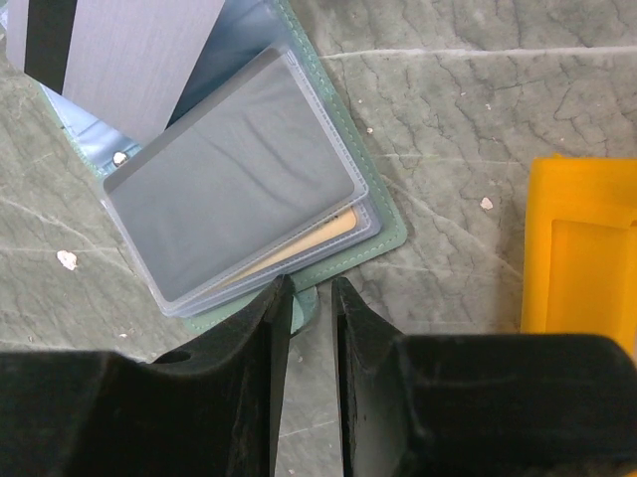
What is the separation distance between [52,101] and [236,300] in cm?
10.6

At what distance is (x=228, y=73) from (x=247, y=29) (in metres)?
0.015

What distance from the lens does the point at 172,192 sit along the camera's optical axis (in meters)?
0.139

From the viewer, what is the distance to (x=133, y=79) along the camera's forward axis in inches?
4.99

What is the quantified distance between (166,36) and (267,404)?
10.9cm

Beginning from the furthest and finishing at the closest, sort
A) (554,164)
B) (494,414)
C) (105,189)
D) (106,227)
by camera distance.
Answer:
(106,227), (105,189), (554,164), (494,414)

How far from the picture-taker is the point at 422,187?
0.455ft

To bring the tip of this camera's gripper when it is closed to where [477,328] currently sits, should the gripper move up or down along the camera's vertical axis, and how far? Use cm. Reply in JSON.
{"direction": "down", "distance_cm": 1.9}

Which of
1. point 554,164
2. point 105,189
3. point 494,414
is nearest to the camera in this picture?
point 494,414

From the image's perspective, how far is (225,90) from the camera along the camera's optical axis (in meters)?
0.128

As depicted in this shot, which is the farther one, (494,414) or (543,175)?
(543,175)

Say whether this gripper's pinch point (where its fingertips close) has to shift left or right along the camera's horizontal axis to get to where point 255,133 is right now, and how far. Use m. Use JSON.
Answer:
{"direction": "left", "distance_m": 0.020}

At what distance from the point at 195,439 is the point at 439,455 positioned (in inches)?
1.55

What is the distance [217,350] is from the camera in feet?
0.264

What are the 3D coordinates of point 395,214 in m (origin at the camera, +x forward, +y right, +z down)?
(0.142, 0.025, -0.008)

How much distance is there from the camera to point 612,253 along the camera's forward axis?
9.1cm

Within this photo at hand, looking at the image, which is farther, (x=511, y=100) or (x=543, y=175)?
(x=511, y=100)

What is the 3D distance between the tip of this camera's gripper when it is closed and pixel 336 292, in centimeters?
2.1

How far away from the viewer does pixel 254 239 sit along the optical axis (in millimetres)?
134

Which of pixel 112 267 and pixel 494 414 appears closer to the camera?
pixel 494 414

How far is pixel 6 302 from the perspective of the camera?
0.634 feet

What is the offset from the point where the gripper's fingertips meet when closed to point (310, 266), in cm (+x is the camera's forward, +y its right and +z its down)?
(0.2, -0.3, -0.5)

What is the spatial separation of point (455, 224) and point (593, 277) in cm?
5.0

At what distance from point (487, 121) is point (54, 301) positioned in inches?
8.09

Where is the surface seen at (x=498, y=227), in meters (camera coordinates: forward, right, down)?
(0.137, 0.061, -0.003)

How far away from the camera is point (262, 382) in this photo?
10.0cm

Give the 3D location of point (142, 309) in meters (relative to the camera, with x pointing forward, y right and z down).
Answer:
(0.177, -0.084, 0.034)
